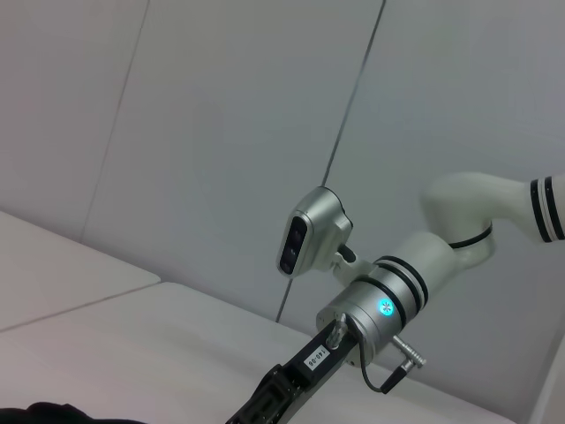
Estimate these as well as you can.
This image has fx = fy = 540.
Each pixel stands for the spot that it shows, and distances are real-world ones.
Measured point to point, the spot at (365, 60) and the spot at (22, 223) are 642 mm apart.
The range from the camera to the spot at (22, 223) is 948 mm.
A string stretched from the spot at (500, 402) to the spot at (447, 41) would measure 538 mm.
Seen from the camera, the spot at (91, 366) lies at a depth of 534 mm.
